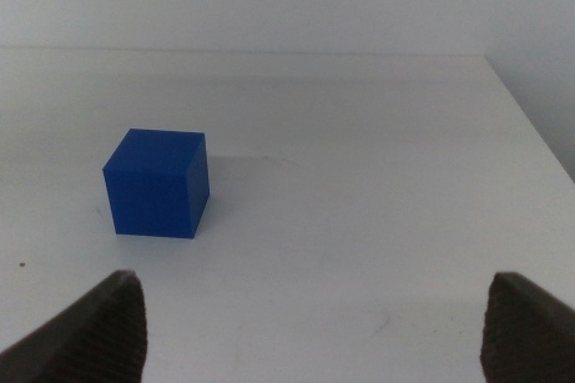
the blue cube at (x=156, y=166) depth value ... 340 mm
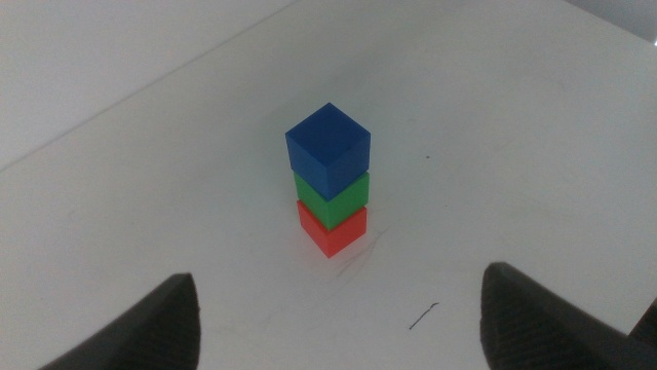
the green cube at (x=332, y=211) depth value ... 408 mm
